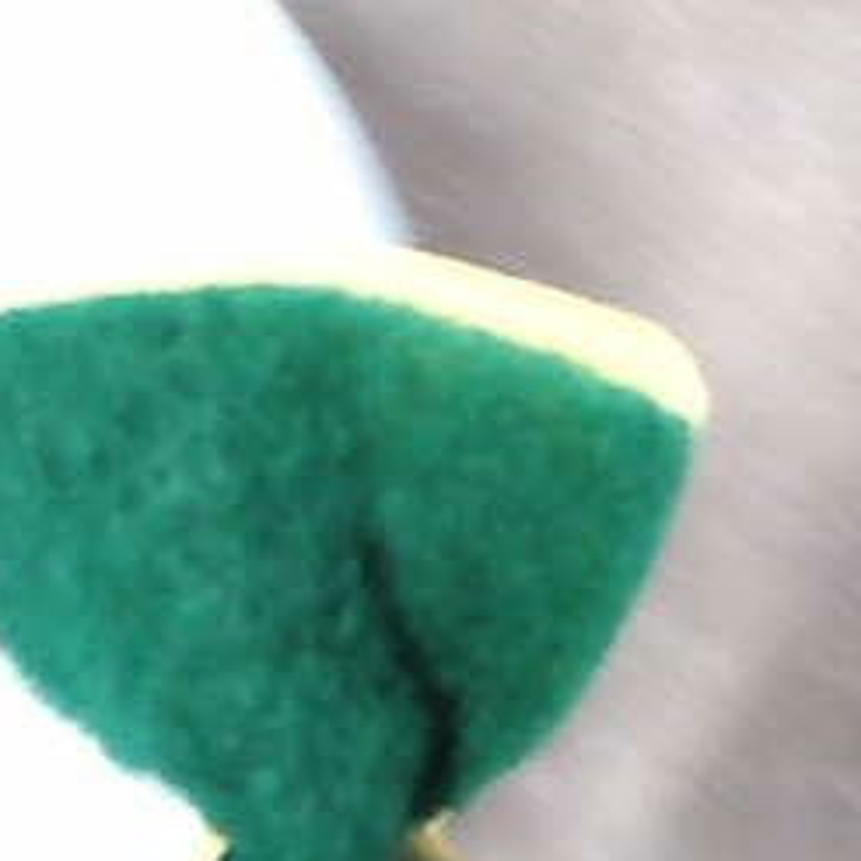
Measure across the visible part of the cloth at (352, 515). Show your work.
Physical span ~ 4.5 cm
Endpoints: (125, 291), (561, 721)
Span in pixels = sqrt((561 - 125)**2 + (721 - 291)**2) = 612 px
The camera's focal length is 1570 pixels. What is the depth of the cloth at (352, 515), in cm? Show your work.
Depth = focal length * physical span / span in pixels = 1570 * 4.5 / 612 = 11.5 cm
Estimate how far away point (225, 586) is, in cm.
10.9
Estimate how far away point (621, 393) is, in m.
0.12
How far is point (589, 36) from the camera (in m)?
0.30
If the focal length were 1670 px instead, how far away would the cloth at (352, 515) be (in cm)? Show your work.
Depth = focal length * physical span / span in pixels = 1670 * 4.5 / 612 = 12.3 cm
